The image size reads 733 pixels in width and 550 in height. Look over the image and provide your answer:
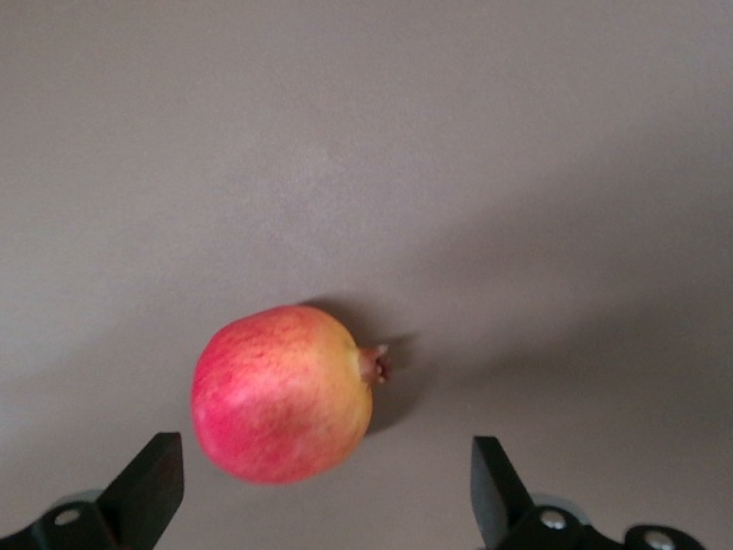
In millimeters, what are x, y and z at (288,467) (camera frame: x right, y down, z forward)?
(-30, 74, 189)

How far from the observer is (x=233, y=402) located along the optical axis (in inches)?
7.26

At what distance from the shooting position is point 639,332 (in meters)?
0.222

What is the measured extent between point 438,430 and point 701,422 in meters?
0.118

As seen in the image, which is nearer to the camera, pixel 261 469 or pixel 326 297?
pixel 261 469

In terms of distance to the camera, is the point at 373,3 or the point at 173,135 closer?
the point at 373,3

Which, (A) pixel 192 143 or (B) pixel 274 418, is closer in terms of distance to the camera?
(B) pixel 274 418

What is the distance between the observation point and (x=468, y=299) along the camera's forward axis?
0.234 meters

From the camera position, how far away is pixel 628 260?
0.219m

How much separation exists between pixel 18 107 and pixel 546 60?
27.5 cm

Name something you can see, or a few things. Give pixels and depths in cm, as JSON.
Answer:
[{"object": "red pomegranate-like fruit", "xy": [285, 394], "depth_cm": 18.3}]

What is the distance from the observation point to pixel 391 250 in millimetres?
238

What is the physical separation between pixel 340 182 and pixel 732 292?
0.593 feet

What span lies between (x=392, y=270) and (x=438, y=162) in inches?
2.18

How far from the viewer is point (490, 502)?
12.5 cm

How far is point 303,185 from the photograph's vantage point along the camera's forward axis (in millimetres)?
242

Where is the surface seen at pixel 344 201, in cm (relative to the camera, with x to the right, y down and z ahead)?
(-1.1, -3.6, 23.9)

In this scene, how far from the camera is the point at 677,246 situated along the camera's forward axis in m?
0.214
